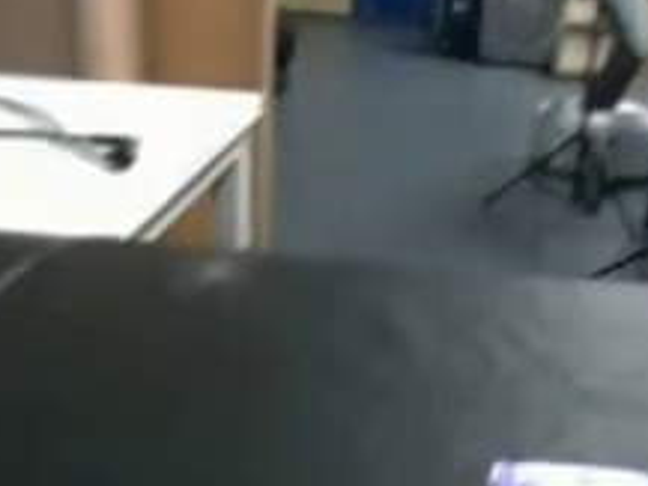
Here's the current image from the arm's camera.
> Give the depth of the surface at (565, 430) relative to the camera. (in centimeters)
49.7 cm
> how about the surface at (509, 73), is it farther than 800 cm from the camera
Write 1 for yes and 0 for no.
0
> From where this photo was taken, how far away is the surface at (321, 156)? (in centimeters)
400.5 cm
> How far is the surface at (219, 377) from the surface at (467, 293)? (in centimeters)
19.6 cm
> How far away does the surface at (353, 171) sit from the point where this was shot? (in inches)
150.8 in
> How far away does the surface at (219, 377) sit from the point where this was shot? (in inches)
21.6 in
